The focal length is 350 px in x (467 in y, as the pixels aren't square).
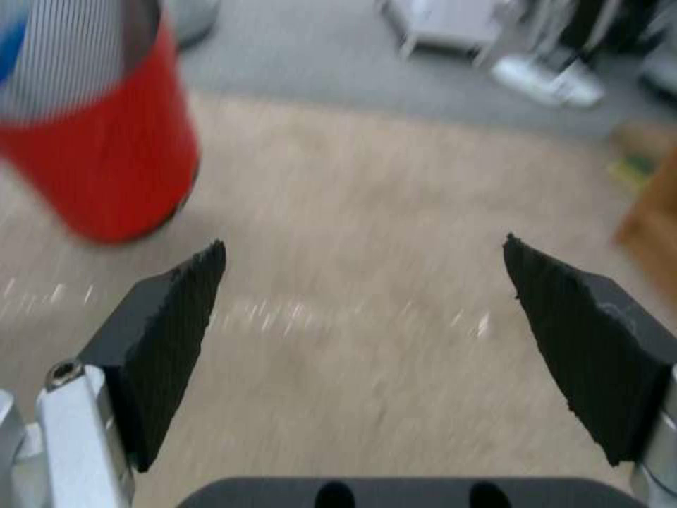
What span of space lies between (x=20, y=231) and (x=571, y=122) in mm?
1402

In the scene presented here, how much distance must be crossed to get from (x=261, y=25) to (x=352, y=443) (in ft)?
4.221

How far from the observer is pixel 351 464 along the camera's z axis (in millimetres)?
373

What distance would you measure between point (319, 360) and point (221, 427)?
130mm

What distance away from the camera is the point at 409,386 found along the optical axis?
0.440 meters

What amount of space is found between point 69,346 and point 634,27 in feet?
6.733

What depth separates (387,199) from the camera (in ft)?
2.272

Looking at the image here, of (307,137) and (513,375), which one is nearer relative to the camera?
(513,375)

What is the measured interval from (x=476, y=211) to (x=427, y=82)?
58.8cm

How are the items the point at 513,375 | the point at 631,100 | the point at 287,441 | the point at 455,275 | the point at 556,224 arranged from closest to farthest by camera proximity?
the point at 287,441 → the point at 513,375 → the point at 455,275 → the point at 556,224 → the point at 631,100

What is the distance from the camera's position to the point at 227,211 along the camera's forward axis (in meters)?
0.594

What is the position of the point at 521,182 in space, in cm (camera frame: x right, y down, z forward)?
(43.1, -12.8, 81.2)

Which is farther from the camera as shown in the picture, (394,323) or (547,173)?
(547,173)

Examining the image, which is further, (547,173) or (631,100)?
(631,100)

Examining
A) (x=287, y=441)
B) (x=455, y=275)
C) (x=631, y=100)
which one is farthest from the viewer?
(x=631, y=100)

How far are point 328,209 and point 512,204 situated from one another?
0.413 meters

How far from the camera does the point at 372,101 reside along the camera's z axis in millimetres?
1000

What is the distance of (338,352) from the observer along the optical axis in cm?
45.8

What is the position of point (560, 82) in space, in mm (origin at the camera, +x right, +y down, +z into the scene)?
(797, -463, 1230)

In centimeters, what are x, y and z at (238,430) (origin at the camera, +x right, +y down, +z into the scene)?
(-11.3, 14.7, 37.8)

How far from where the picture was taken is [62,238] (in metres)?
0.506

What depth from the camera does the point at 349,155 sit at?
0.783 m

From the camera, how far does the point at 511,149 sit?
91.0cm
